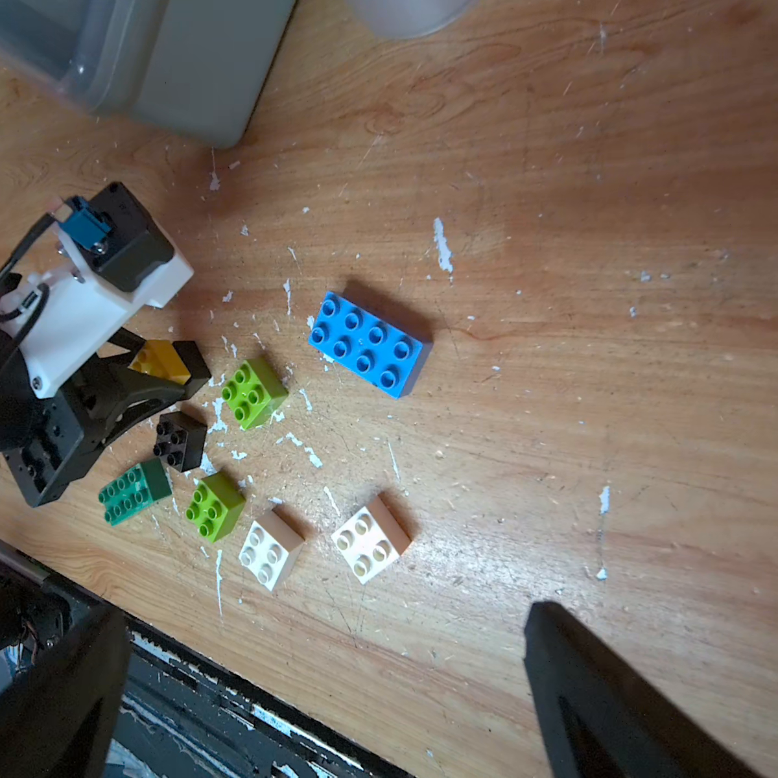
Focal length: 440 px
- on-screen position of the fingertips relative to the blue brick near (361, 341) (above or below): below
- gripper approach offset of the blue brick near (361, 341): 16 centimetres
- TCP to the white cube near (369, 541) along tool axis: 12 centimetres
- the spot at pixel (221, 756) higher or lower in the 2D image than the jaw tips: lower
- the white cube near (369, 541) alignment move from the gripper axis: 2 centimetres to the right, 10 centimetres down
